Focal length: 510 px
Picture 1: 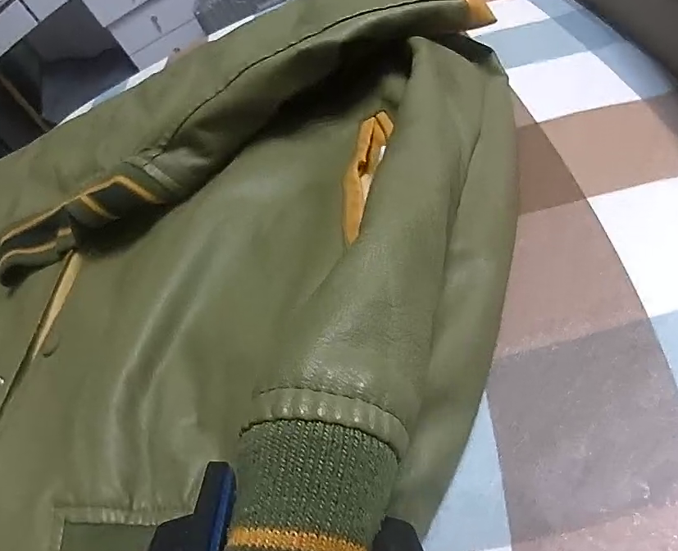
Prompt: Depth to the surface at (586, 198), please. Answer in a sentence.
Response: Relative to the camera, the surface at (586, 198) sits at a depth of 19.2 centimeters.

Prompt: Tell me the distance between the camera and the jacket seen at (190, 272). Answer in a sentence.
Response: Relative to the camera, the jacket seen at (190, 272) sits at a depth of 19.6 centimeters.

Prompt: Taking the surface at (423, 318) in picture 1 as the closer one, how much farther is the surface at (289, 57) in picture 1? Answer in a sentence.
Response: The difference in camera distance, the surface at (289, 57) in picture 1 minus the surface at (423, 318) in picture 1, is 10.7 centimeters.

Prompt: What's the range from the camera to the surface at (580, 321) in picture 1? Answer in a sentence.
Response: The surface at (580, 321) in picture 1 lies at roughly 15.9 centimeters from the camera.

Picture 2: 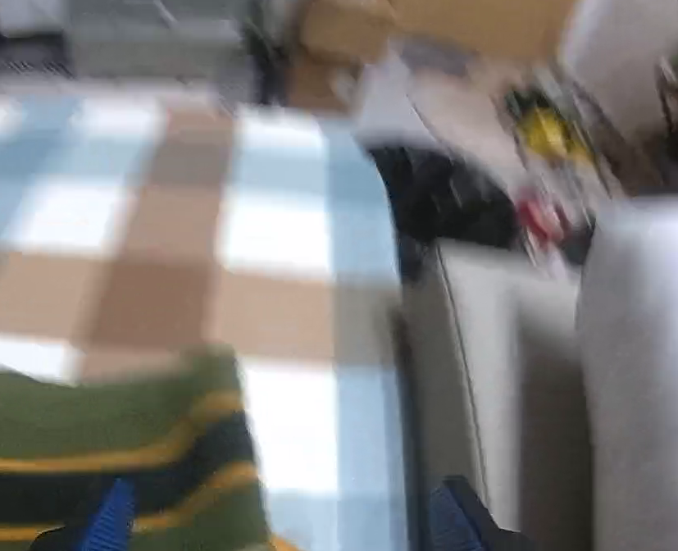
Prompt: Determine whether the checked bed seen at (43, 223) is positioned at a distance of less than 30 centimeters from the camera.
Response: Yep

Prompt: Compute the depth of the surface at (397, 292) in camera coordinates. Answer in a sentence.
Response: Seen from the camera, the surface at (397, 292) lies at a depth of 27.0 centimeters.

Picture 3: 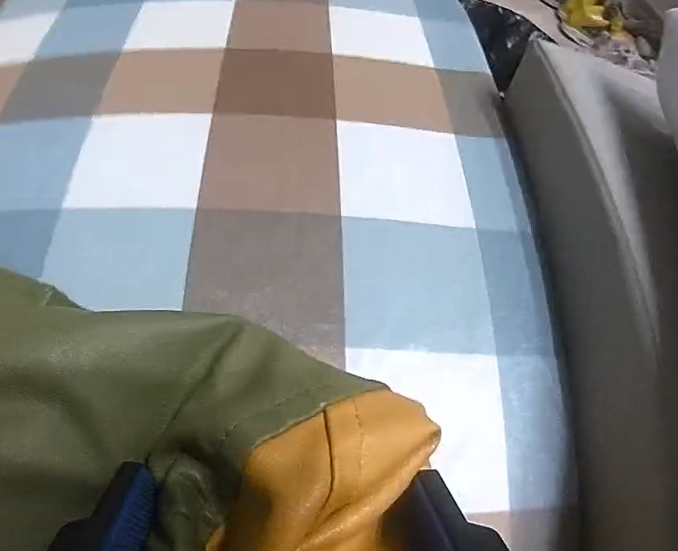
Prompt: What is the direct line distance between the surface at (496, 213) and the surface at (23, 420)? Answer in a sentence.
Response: Going straight from the surface at (496, 213) to the surface at (23, 420) covers 19.6 centimeters.

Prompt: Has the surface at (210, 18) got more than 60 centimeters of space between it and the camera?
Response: Nope

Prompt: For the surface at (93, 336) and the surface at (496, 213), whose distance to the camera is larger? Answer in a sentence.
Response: Of the surface at (93, 336) and the surface at (496, 213), the more distant from the viewpoint is the surface at (496, 213).

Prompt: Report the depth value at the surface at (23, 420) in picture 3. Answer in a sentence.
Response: The distance between the lens and the surface at (23, 420) in picture 3 is 11.9 centimeters.

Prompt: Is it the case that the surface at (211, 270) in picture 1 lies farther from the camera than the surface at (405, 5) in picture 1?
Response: Nope

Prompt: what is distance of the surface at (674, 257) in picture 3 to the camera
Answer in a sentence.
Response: Seen from the camera, the surface at (674, 257) in picture 3 lies at a depth of 15.7 centimeters.

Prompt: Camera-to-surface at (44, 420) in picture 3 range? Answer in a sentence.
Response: Relative to the camera, the surface at (44, 420) in picture 3 sits at a depth of 12.0 centimeters.

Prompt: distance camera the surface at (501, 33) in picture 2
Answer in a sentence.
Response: Relative to the camera, the surface at (501, 33) in picture 2 sits at a depth of 177.6 centimeters.

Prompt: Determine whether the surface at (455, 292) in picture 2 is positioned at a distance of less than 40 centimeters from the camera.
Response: Yep

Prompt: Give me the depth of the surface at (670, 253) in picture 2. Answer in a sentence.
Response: The estimated depth of the surface at (670, 253) in picture 2 from the camera is 13.4 centimeters.

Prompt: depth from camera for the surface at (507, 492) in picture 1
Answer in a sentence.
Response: The surface at (507, 492) in picture 1 is at a depth of 13.3 centimeters.

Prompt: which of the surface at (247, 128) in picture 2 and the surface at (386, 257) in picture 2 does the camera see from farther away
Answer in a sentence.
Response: Given the surface at (247, 128) in picture 2 and the surface at (386, 257) in picture 2, the farther one from the lens is the surface at (247, 128) in picture 2.

